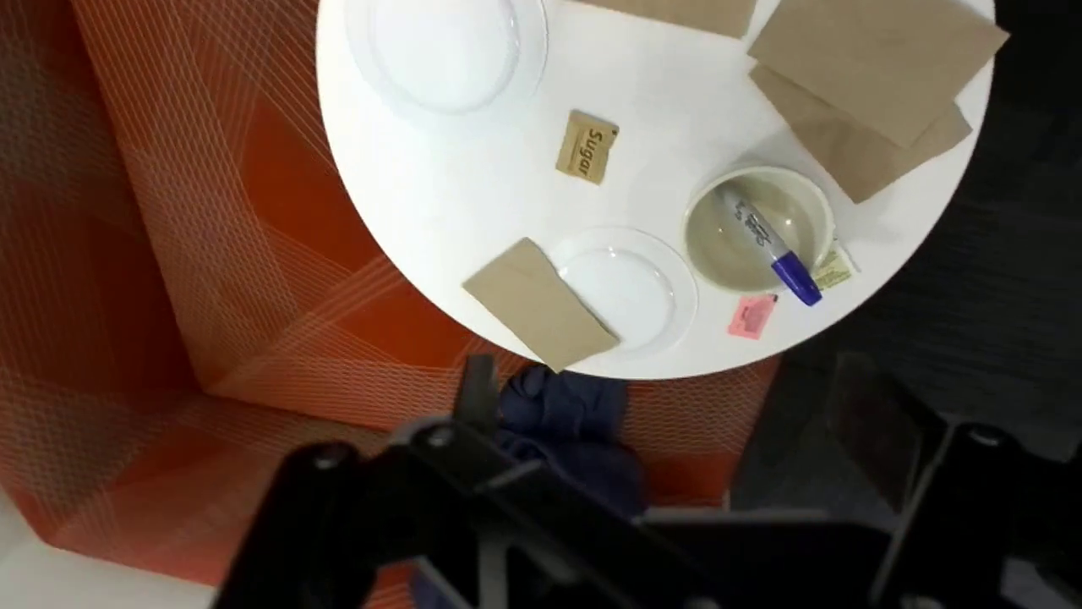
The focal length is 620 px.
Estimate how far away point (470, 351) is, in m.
1.110
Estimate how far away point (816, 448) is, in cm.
166.6
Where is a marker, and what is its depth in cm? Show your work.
Location: (779, 256)
Endpoints: (716, 187), (819, 300)
Size in the image = sqrt((819 - 716)**2 + (300 - 187)**2) = 153 px
Actual size ~ 13.8 cm
Distance = focal length * actual size / size in the image = 620 * 13.8 / 153 = 55.9 cm
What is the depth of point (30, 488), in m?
0.987
